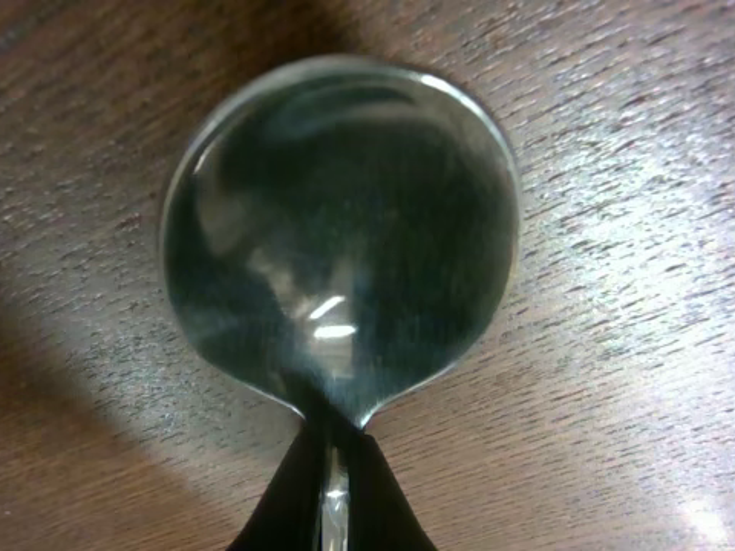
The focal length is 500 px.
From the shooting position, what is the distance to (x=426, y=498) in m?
0.112

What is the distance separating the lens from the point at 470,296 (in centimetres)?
7.5

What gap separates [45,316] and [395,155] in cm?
5.6

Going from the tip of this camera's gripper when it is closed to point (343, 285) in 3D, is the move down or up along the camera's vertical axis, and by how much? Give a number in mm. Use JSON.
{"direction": "up", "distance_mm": 33}

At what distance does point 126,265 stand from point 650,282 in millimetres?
78

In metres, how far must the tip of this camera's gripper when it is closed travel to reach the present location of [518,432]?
0.038

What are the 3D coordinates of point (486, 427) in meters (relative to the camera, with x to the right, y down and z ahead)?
(0.023, 0.030, 0.099)

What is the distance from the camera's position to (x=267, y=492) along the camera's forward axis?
0.225 ft

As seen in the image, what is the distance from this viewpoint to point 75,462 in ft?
0.303

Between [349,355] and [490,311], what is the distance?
23mm

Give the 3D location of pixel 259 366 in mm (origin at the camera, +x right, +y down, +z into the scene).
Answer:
(-17, 14, 78)

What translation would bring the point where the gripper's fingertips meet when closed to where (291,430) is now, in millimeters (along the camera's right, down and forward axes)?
(-7, -5, -2)

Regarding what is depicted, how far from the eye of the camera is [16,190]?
0.058m

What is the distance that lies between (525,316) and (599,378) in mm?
24

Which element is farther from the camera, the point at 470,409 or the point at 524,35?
the point at 470,409

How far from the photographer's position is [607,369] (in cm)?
9.2

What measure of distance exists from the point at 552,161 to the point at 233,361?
0.177 feet

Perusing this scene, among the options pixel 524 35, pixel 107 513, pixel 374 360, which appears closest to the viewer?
pixel 524 35

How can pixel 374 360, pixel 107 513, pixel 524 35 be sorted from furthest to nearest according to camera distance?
pixel 107 513, pixel 374 360, pixel 524 35

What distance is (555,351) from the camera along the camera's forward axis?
3.42 inches

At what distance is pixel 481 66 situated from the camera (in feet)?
0.186

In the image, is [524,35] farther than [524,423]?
No

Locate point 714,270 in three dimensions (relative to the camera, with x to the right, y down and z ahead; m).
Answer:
(0.053, -0.001, 0.080)

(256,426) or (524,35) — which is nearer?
(524,35)

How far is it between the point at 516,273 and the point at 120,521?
10.0cm

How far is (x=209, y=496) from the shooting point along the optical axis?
10.4 cm

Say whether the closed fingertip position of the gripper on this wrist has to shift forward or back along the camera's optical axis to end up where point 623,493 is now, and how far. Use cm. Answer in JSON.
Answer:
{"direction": "forward", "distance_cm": 2.6}
